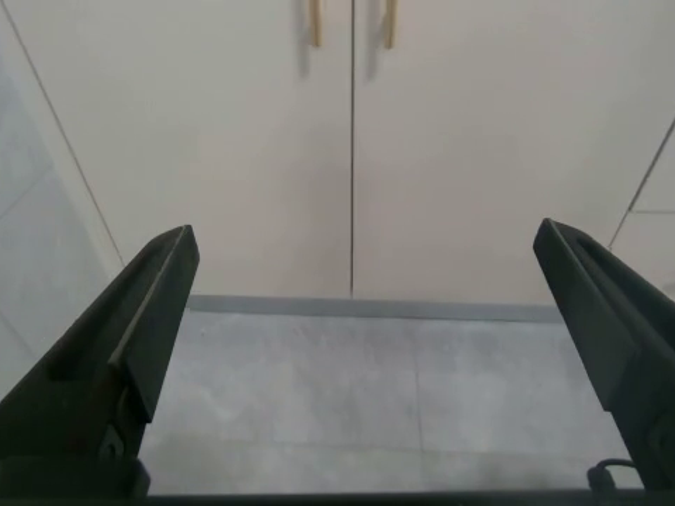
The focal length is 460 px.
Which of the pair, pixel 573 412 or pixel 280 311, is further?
pixel 280 311

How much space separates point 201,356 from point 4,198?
0.400 metres

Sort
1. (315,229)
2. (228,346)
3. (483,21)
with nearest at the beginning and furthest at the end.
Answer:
(483,21), (315,229), (228,346)

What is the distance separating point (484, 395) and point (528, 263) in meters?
0.237

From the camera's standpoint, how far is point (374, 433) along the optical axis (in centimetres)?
71.4

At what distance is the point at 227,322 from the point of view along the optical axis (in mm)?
866

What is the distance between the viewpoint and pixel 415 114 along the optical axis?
1.841ft

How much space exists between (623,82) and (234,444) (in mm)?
725

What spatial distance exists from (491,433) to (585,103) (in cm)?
50.2

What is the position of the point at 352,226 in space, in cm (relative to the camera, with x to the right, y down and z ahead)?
(2.2, -3.9, 68.4)

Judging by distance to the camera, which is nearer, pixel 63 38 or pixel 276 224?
pixel 63 38

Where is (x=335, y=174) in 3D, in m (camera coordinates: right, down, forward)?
(-0.003, -0.107, 0.622)

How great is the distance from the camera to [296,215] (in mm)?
671

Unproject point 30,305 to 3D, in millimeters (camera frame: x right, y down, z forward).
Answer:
(-409, 70, 592)

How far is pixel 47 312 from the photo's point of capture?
624mm

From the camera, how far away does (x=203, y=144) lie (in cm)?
59.5

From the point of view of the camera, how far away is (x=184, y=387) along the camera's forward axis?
76.5 centimetres

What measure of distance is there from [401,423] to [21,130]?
2.232ft

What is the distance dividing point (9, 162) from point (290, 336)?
1.672 ft

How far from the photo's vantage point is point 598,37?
49.5cm

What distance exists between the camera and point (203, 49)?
0.515 meters

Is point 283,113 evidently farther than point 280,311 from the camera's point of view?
No

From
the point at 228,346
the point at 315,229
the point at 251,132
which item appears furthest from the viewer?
the point at 228,346
